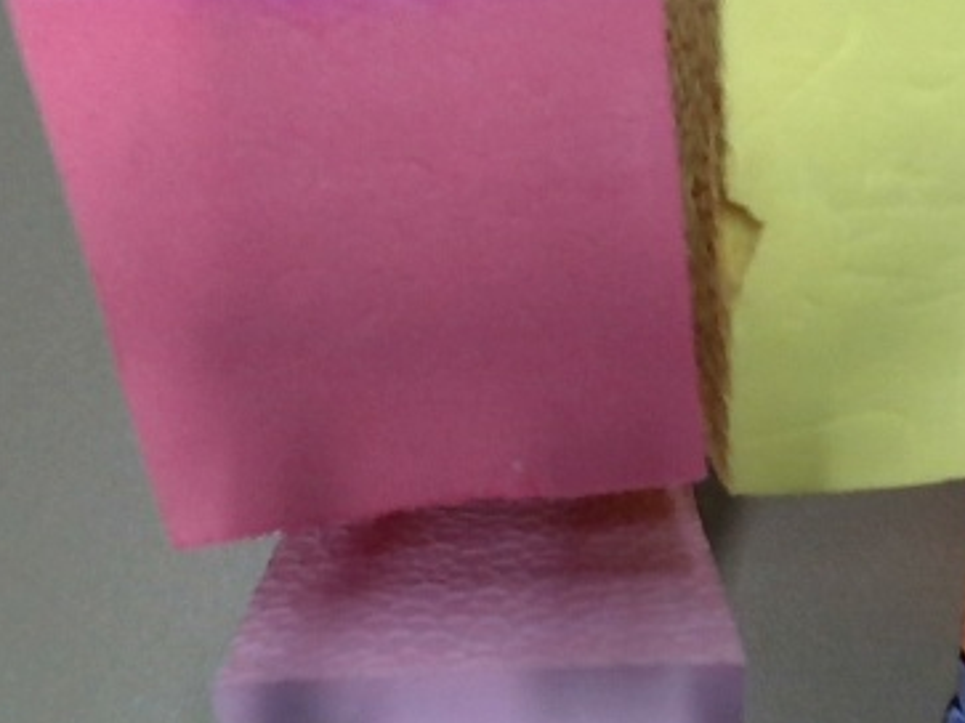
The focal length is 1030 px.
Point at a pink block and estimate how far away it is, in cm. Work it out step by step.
Pixel: (370, 182)
Endpoints: (90, 270), (678, 191)
Apparent size = √((678 − 90)² + (270 − 191)²) = 593 px
Real size ≈ 5.7 cm
Depth = focal length × real size / apparent size = 1030 × 5.7 / 593 = 9.9 cm
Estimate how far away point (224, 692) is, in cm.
11.0
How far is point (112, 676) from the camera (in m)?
0.19
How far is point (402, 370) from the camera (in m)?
0.10
